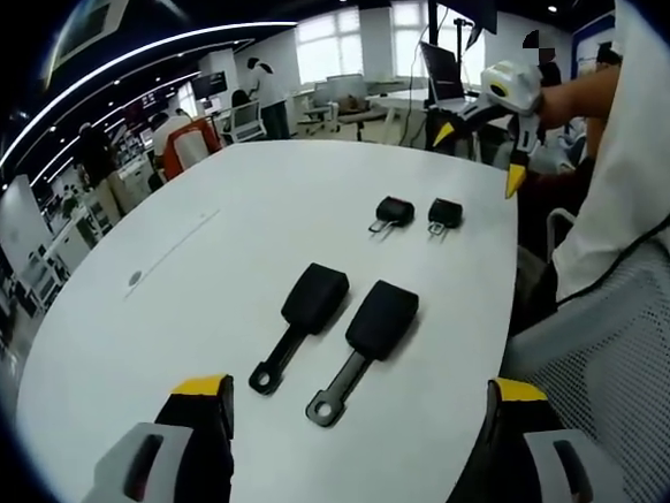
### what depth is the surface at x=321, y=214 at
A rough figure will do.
16 in

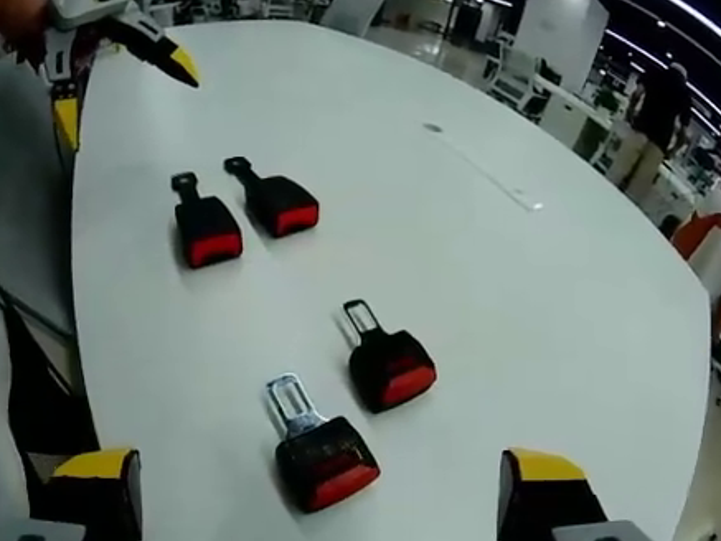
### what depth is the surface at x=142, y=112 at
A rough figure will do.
19 in

